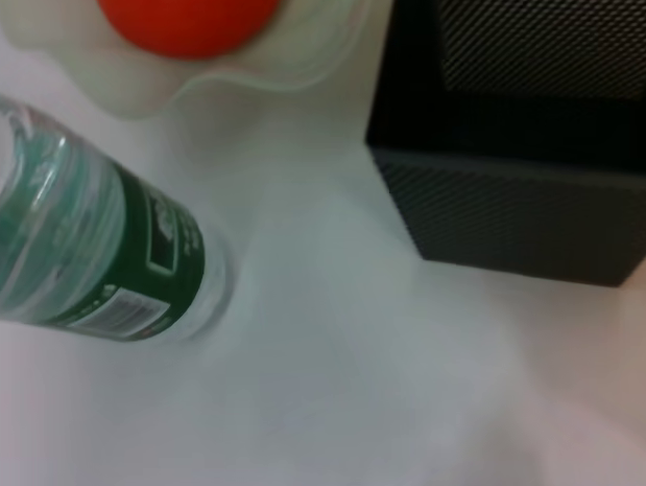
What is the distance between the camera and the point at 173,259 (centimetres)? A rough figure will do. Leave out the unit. 21
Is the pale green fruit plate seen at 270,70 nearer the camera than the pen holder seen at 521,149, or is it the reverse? pen holder
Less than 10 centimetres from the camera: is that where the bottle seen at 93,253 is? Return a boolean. false
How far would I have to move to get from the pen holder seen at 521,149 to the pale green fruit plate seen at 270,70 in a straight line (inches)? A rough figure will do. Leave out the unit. 5
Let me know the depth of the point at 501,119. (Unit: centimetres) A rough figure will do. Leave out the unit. 24
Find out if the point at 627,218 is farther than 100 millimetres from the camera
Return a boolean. true
